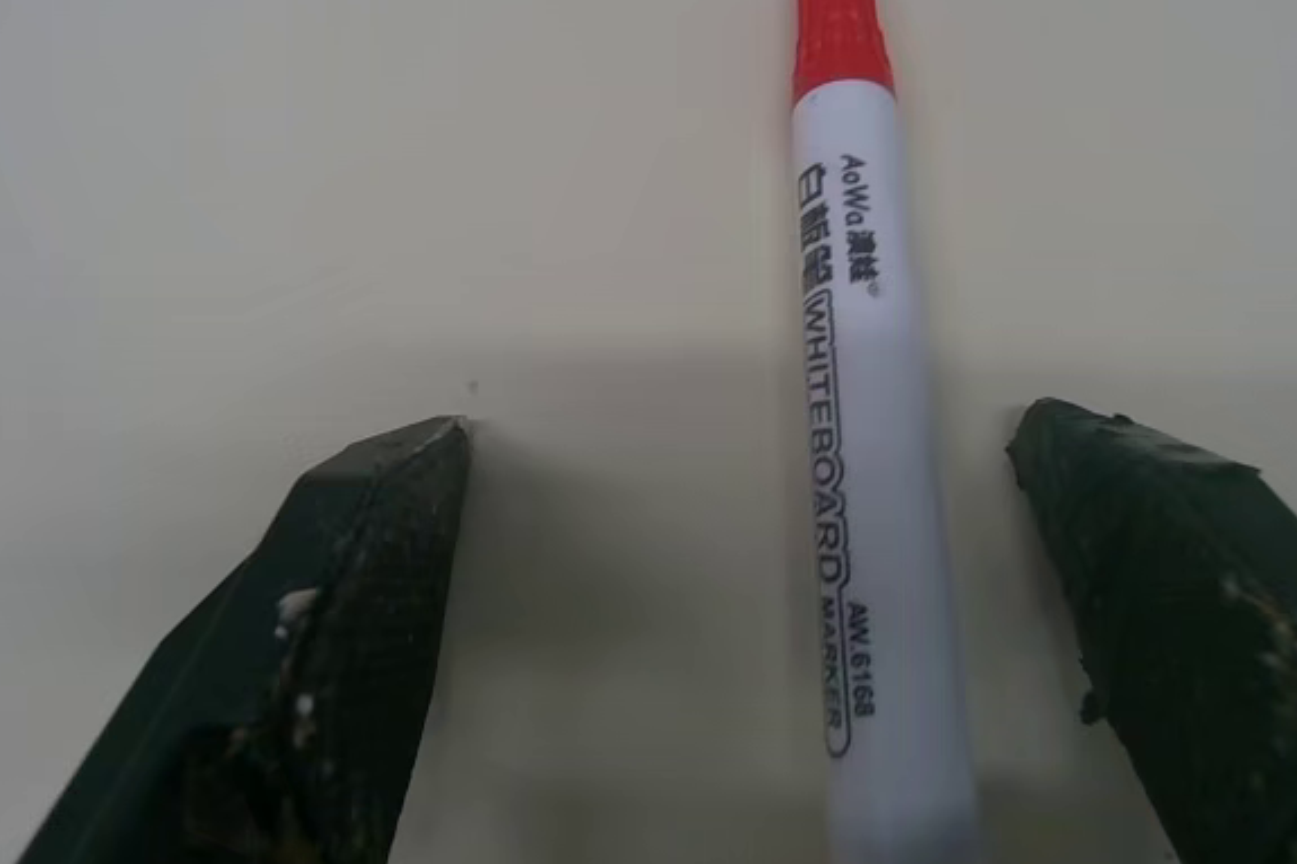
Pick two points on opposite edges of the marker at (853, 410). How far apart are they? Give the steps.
Real span ≈ 1.4 cm
Edges: (809, 413), (930, 406)
Apparent span = √((930 − 809)² + (413 − 406)²) = 121 px
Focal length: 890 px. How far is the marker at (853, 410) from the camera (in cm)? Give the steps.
Distance from the camera = focal length × real span ÷ apparent span = 890 × 1.4 ÷ 121 = 10.3 cm
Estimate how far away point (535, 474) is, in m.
0.11
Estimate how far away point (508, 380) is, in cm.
11.3
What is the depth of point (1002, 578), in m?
0.10
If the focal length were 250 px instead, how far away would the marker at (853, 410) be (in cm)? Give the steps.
Distance from the camera = focal length × real span ÷ apparent span = 250 × 1.4 ÷ 121 = 2.9 cm
